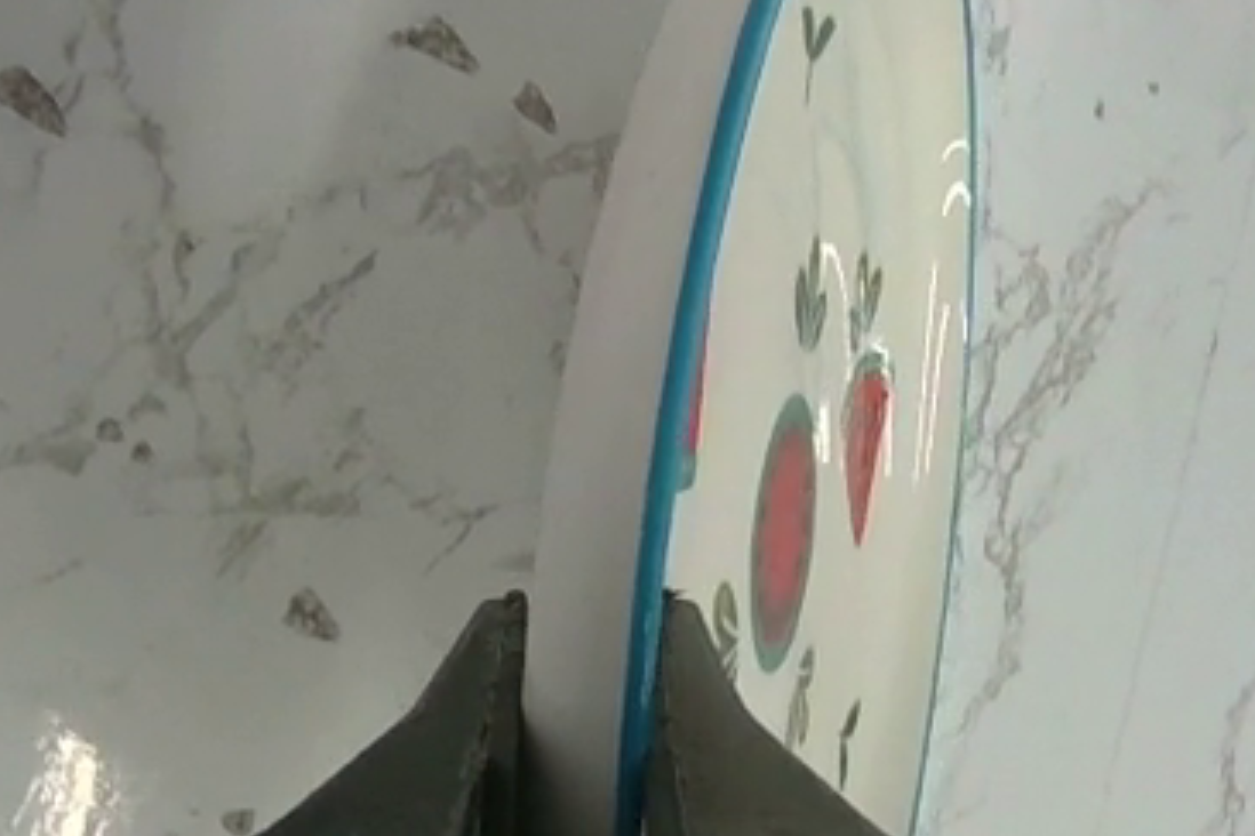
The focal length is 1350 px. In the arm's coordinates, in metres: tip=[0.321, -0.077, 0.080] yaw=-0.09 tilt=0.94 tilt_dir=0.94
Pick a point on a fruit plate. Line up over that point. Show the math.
Fruit plate: at (766, 368)
Where the gripper would land: (315, 543)
Error right in the image ≈ 0.046 m
Error up in the image ≈ 0.027 m
Image right, in the arm's axes = (cos(yaw), sin(yaw)) = (cos(-0.09), sin(-0.09)) = (0.996, -0.090)
Image up, in the arm's axes = (-sin(yaw), cos(yaw)) = (0.090, 0.996)
Move = error right × image right + error up × image up = 0.046 × (0.996, -0.090) + 0.027 × (0.090, 0.996) = (0.048, 0.023) m
Target = tip + move = (0.321, -0.077) + (0.048, 0.023) = (0.369, -0.054) m
Length of the move = √(0.048² + 0.023²) = 0.053 m
Lined up before the move (within 0.02 m)? 0.053 ≥ 0.02, so no
